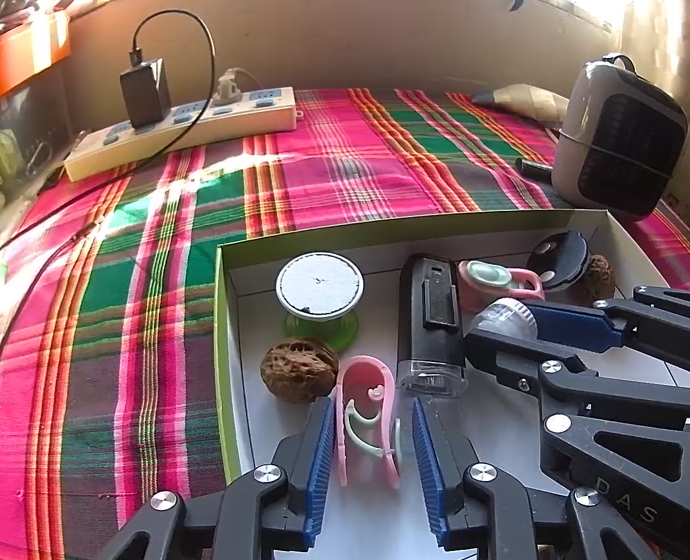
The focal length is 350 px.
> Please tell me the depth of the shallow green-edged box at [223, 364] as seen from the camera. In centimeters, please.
11.6
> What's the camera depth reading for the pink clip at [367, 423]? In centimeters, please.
11.6
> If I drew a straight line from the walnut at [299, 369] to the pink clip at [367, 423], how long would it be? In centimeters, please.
3.1
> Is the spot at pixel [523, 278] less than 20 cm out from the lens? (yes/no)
Yes
